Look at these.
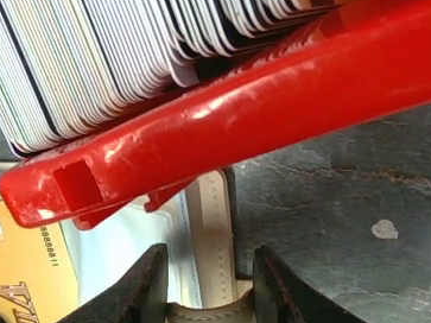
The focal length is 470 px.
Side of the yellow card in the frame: left.
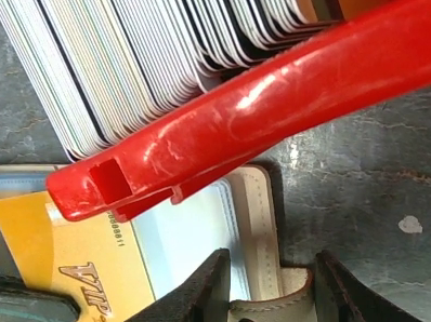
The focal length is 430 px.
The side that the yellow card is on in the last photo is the left.
